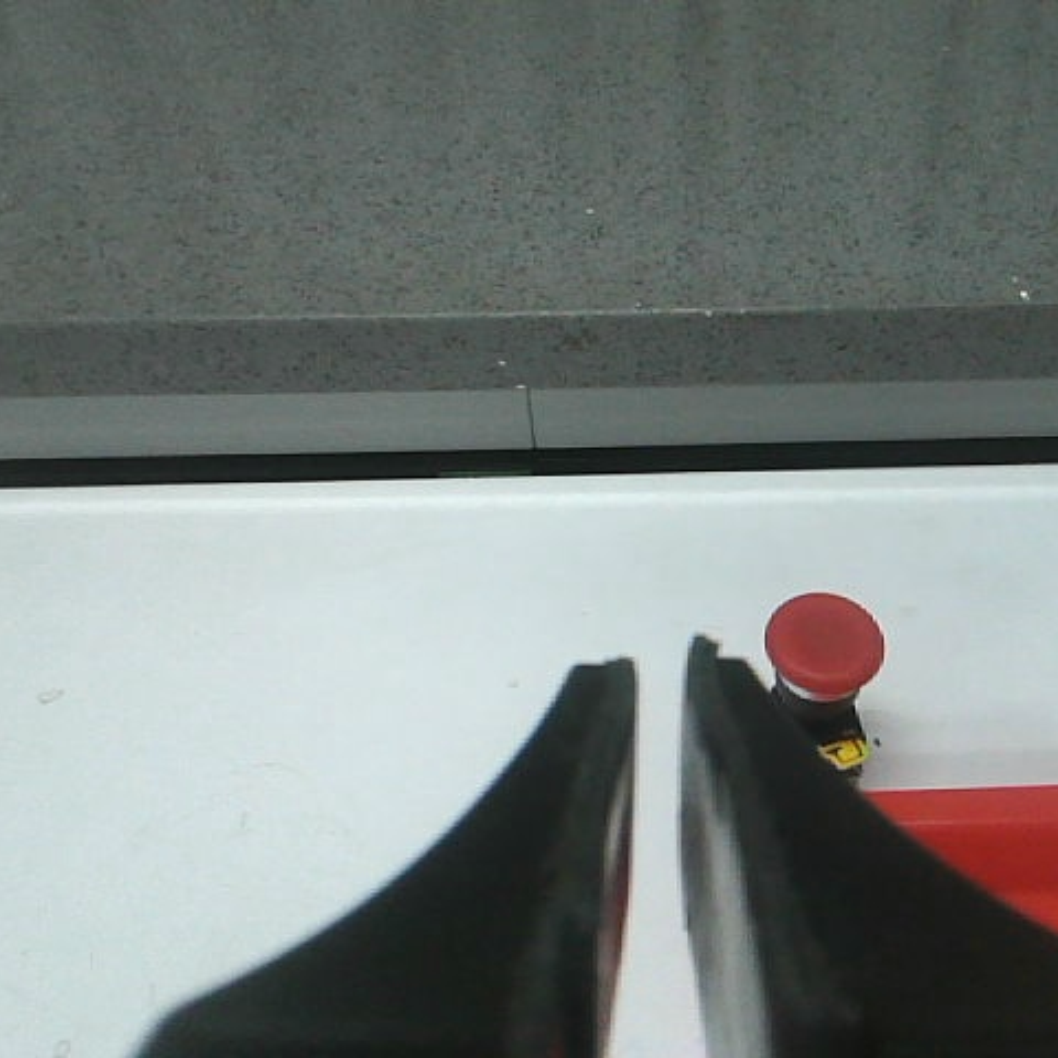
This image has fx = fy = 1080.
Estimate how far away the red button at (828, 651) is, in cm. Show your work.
True size ~ 3.7 cm
Edges: (800, 595), (850, 693)
Size in pixels = sqrt((850 - 800)**2 + (693 - 595)**2) = 110 px
Distance = focal length * true size / size in pixels = 1080 * 3.7 / 110 = 36.3 cm
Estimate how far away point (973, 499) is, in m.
0.49
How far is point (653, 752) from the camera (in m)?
0.41
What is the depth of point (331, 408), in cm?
48.6
